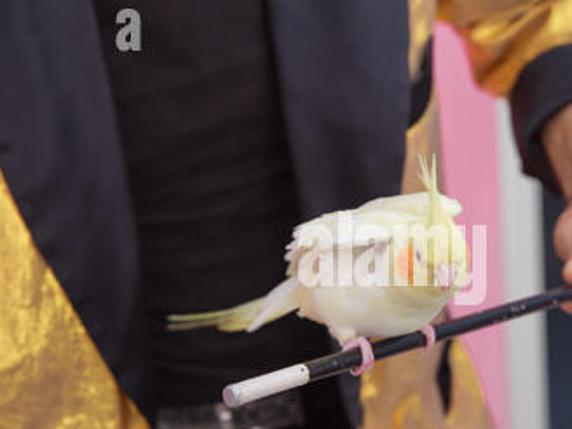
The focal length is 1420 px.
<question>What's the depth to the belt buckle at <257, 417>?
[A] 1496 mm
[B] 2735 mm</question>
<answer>A</answer>
